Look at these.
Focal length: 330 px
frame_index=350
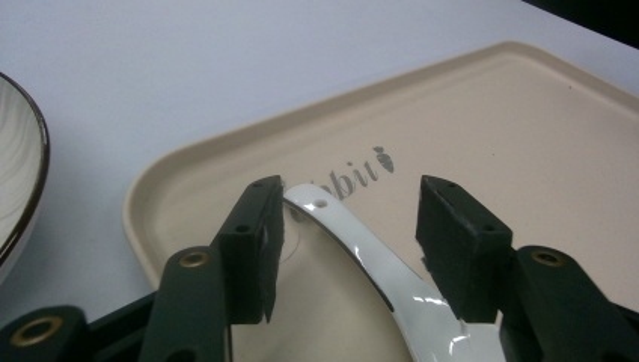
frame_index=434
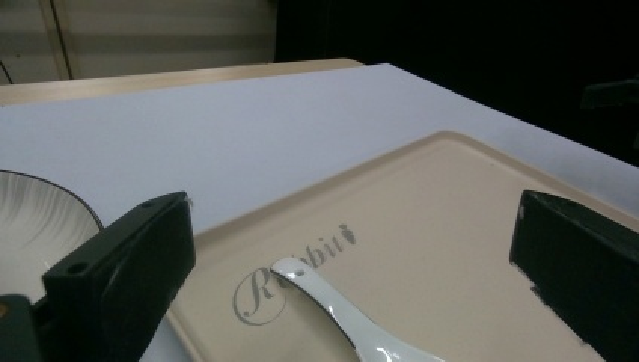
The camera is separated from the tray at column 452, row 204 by 28.9 cm.
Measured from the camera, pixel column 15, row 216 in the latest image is 17.5 cm away.
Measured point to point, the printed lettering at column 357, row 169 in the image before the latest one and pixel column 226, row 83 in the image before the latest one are 9.9 cm apart.
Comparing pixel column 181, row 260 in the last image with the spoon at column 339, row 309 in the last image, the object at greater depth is the spoon at column 339, row 309 in the last image.
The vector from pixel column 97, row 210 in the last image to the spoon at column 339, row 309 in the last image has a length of 16.2 cm.
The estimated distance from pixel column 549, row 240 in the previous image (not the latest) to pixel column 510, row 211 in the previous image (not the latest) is 2.2 cm.
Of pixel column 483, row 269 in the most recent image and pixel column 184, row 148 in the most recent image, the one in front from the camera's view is pixel column 483, row 269 in the most recent image.
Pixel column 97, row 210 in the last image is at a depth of 20.3 cm.
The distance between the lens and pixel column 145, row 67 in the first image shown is 19.6 cm.
